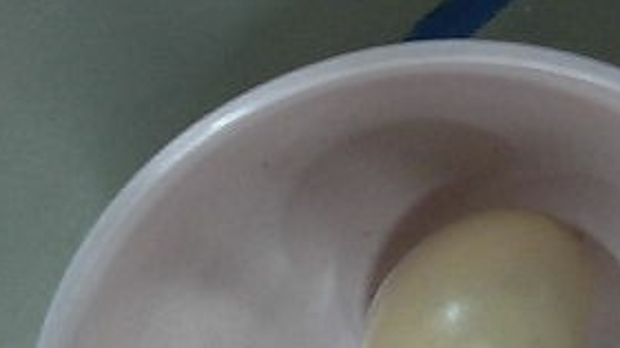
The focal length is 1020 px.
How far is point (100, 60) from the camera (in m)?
0.228
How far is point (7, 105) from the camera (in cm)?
22.9
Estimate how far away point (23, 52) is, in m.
0.227
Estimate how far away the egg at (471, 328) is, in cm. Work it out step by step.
Physical size ≈ 4.6 cm
Edge pixels: (371, 311), (583, 347)
Apparent size = √((583 - 371)² + (347 - 311)²) = 215 px
Depth = focal length × physical size / apparent size = 1020 × 4.6 / 215 = 21.8 cm
